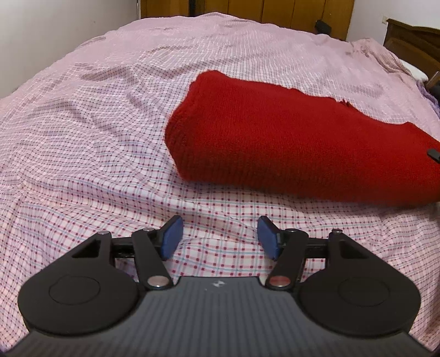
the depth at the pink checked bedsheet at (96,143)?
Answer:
~21.4 cm
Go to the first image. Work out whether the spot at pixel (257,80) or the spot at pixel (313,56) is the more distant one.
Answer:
The spot at pixel (313,56)
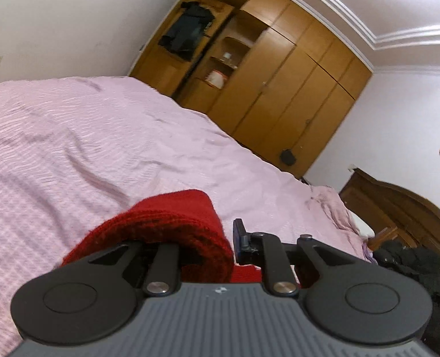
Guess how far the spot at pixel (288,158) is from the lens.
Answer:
~285.4 cm
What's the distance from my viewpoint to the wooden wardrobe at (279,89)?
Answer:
~254.3 cm
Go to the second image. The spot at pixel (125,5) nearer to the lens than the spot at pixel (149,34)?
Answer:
Yes
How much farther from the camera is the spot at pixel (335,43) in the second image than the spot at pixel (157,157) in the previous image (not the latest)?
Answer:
208.4 cm
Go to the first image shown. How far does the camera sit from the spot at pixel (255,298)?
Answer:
~5.3 cm
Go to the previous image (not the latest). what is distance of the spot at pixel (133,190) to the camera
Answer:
~16.2 cm
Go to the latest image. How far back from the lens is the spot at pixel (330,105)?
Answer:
~263.4 cm
